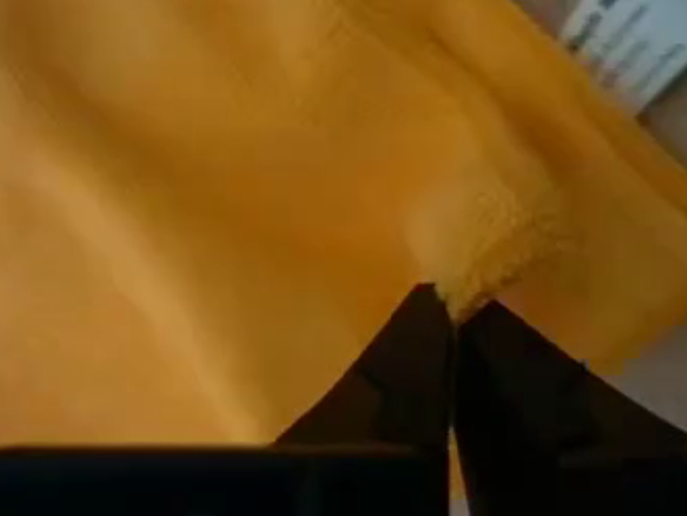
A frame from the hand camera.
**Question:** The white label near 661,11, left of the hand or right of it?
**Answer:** Right.

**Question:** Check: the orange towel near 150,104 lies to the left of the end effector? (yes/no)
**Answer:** Yes.

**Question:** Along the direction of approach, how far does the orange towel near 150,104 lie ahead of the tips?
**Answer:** Roughly 5 cm.

